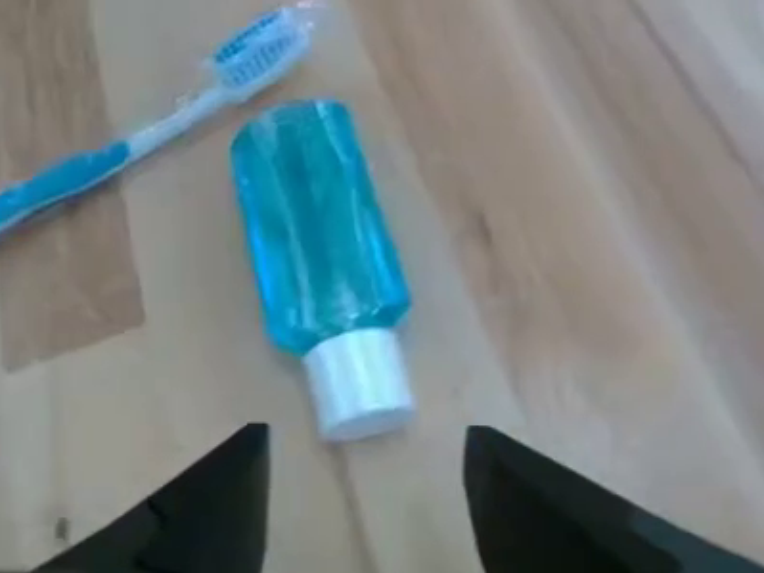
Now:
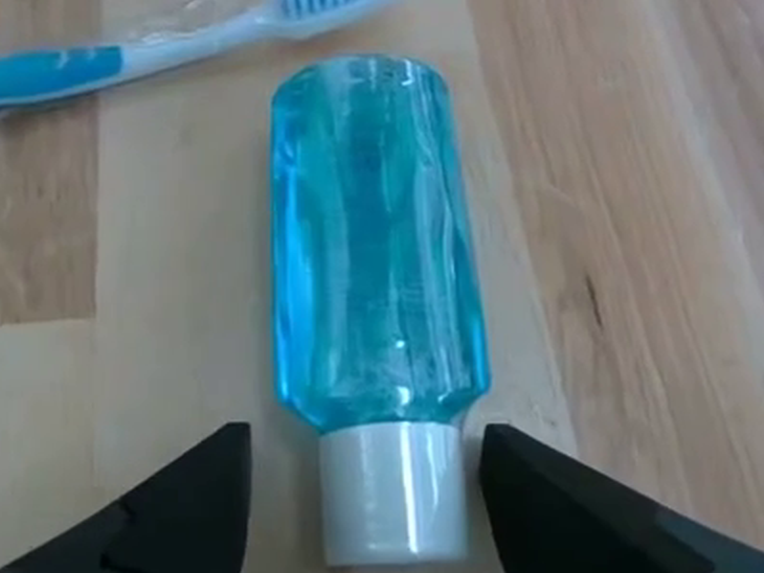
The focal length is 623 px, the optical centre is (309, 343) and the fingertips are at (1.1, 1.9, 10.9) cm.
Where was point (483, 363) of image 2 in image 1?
[402, 284]
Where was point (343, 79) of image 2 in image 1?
[272, 125]
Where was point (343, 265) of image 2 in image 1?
[295, 246]
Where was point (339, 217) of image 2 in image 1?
[287, 216]
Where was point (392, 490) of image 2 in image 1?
[351, 375]
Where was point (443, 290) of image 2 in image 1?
[369, 246]
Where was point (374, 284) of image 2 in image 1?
[317, 254]
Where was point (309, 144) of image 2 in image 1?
[257, 174]
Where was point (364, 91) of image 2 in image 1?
[289, 128]
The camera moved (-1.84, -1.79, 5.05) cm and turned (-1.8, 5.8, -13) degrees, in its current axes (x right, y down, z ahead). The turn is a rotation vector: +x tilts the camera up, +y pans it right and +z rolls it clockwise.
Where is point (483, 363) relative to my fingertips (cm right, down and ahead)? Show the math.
Match in image 1: (402, 284)
Lens distortion: small
Without the rotation = (402, 284) rotated by (1.8, -5.8, 13) degrees = (352, 280)
Parallax in x = 352 − 483 = -131 px
Pixels from centre = 352 − 309 = 43 px
Depth = (focal length × move right − pixels from centre × move ahead) / parallax = (623 × (-1.84) − 43 × 5.05) / (-131) = (-1146.32 − 217.15) / (-131) = -1363.47 / (-131) = 10.4 cm
Right of the camera = (x − centre x) × depth / focal length = (483 − 309) × 10.4 / 623 = 2.9 cm
Down from the camera = (y − centre y) × depth / focal length = (363 − 343) × 10.4 / 623 = 0.3 cm
From the fingertips = (right, down, depth) − fingertips = (2.9, 0.3, 10.4) − (1.1, 1.9, 10.9) = (1.8, -1.6, -0.5) cm
Between the fingers? maybe
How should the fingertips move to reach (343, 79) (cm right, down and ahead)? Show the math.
Match in image 1: (272, 125)
Lens distortion: small
Without the rotation = (272, 125) rotated by (1.8, -5.8, 13) degrees = (261, 91)
Parallax in x = 261 − 343 = -82 px
Pixels from centre = 261 − 309 = -48 px
Depth = (focal length × move right − pixels from centre × move ahead) / parallax = (623 × (-1.84) − (-48) × 5.05) / (-82) = (-1146.32 − (-242.4)) / (-82) = -903.92 / (-82) = 11.0 cm
Right of the camera = (x − centre x) × depth / focal length = (343 − 309) × 11.0 / 623 = 0.6 cm
Down from the camera = (y − centre y) × depth / focal length = (79 − 343) × 11.0 / 623 = -4.7 cm
From the fingertips = (right, down, depth) − fingertips = (0.6, -4.7, 11.0) − (1.1, 1.9, 10.9) = (-0.5, -6.6, 0.1) cm
Between the fingers? no
